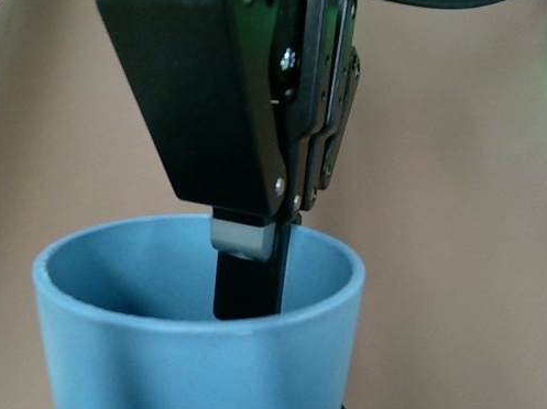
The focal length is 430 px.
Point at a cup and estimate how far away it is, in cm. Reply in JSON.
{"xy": [175, 398], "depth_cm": 7.5}
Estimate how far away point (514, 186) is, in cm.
55.7
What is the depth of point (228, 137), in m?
0.112
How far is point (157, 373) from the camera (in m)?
0.074
